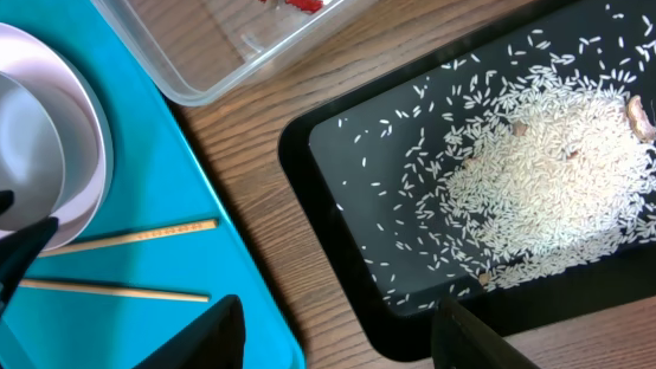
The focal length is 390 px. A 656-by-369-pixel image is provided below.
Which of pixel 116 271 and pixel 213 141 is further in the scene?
pixel 116 271

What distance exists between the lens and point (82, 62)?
0.304 meters

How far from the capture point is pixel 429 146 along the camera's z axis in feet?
0.873

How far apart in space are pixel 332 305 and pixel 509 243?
0.147 m

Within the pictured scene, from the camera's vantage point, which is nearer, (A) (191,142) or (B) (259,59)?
(B) (259,59)

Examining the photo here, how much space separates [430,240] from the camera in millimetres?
283

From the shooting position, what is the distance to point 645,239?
255 millimetres

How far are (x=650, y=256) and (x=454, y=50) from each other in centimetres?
19.0

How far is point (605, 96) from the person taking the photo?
23.8 cm

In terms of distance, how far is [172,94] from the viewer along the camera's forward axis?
0.625 feet

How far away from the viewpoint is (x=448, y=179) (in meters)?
0.269

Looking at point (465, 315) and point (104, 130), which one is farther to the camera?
point (104, 130)

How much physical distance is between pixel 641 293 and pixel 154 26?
0.377 m

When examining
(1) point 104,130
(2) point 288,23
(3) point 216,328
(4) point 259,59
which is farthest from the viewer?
(1) point 104,130

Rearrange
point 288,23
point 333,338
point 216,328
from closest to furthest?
1. point 216,328
2. point 288,23
3. point 333,338

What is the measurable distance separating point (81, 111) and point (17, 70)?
72mm

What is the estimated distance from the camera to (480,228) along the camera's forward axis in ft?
0.899

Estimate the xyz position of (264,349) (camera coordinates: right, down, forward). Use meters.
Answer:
(-0.056, 0.145, 0.341)

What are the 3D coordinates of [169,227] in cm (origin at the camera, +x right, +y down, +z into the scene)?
(-13.2, 3.6, 32.4)

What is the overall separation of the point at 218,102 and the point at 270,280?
0.151 metres

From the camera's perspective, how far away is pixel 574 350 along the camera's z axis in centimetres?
28.9

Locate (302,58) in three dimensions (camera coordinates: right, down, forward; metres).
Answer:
(-0.018, -0.090, 0.273)

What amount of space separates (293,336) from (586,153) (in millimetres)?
258
